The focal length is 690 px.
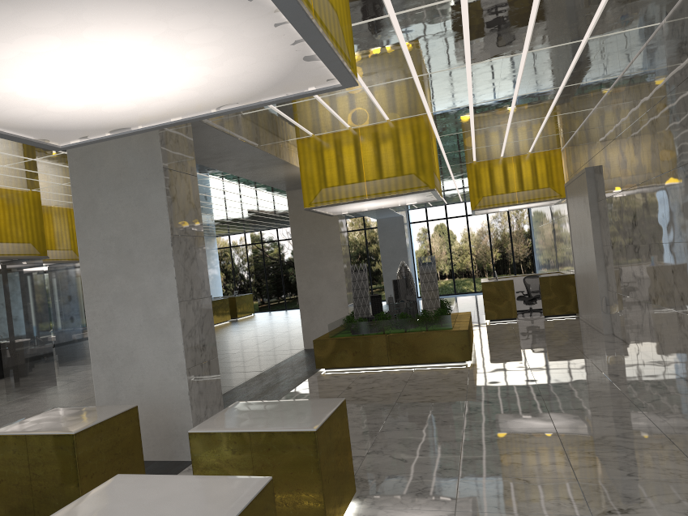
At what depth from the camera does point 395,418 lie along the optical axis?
475 inches

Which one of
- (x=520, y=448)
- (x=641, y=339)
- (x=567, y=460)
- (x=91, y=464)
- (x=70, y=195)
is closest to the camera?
(x=91, y=464)

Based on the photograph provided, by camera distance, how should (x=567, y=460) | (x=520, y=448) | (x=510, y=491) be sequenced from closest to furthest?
(x=510, y=491), (x=567, y=460), (x=520, y=448)

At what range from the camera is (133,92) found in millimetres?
5253

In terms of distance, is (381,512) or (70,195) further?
(70,195)

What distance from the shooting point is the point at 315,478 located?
21.1ft

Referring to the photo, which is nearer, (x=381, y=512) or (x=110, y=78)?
(x=110, y=78)

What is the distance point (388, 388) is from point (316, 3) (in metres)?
11.3

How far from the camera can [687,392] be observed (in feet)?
42.0

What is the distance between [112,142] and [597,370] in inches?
420

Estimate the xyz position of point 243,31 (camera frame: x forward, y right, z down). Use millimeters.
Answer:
(4401, -622, -1427)

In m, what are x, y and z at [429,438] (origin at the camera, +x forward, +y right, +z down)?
(10.58, 1.18, 2.62)

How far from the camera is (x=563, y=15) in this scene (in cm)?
1144

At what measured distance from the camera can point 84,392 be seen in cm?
1747

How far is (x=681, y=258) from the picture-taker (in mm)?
13323

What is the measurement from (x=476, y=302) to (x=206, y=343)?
97.3 ft

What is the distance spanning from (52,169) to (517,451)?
12499 millimetres

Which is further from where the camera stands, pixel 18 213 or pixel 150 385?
pixel 18 213

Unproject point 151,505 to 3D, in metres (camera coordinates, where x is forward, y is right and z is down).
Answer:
(4.40, -1.26, 1.66)

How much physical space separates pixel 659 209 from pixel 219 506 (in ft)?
39.8

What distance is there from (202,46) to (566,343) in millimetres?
17052

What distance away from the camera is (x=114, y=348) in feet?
33.2

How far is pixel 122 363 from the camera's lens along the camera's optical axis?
33.1ft
